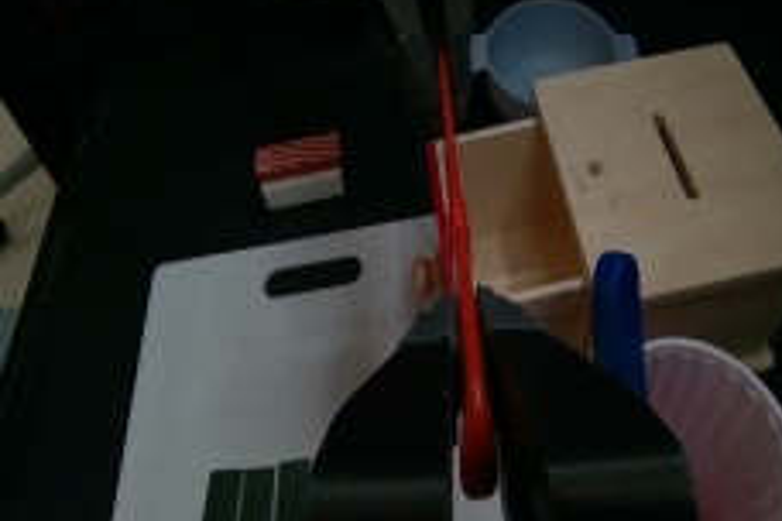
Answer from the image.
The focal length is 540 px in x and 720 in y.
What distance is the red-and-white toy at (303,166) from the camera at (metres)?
0.474 metres.

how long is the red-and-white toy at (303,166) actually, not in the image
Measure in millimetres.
72 millimetres.

